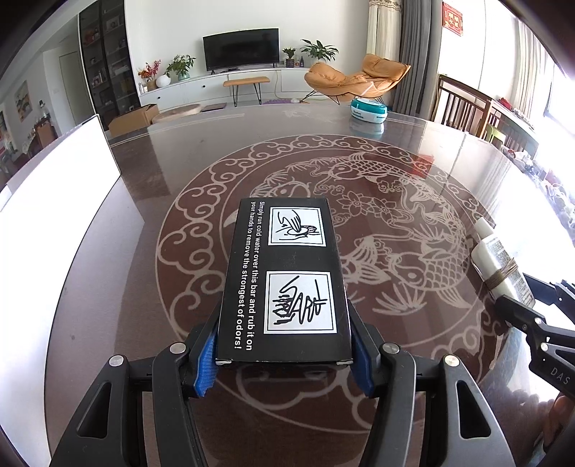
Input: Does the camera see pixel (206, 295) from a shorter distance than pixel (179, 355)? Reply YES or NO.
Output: NO.
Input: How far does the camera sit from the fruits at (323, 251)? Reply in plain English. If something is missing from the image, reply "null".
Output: null
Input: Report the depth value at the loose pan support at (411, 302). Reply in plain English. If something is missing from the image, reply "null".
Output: null
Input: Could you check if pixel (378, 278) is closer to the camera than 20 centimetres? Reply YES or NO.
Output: YES.
